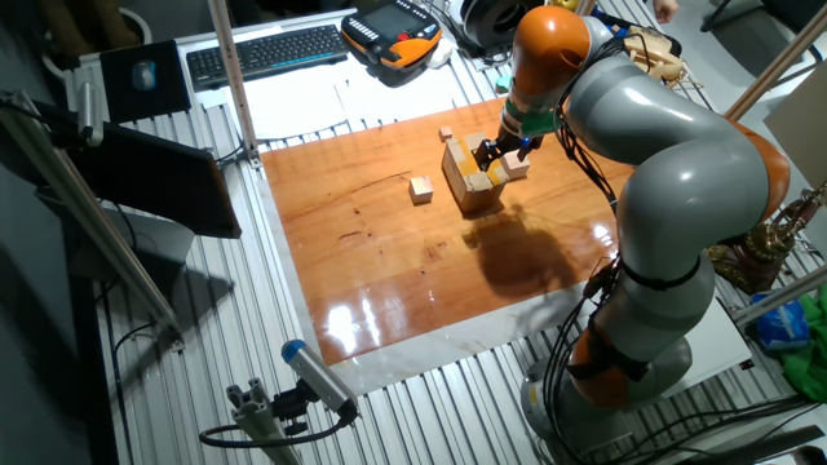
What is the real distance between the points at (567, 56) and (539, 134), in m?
0.313
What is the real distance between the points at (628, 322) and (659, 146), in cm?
26.6
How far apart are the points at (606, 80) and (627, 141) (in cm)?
9.6
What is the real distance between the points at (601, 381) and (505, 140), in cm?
52.6
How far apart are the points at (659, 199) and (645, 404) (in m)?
0.426
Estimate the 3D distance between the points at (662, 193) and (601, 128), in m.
0.174
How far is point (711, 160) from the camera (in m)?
0.713
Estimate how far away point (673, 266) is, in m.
0.759
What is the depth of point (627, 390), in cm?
94.0
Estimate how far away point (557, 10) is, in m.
0.963
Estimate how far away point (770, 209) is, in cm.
72.7
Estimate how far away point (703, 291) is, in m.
0.817
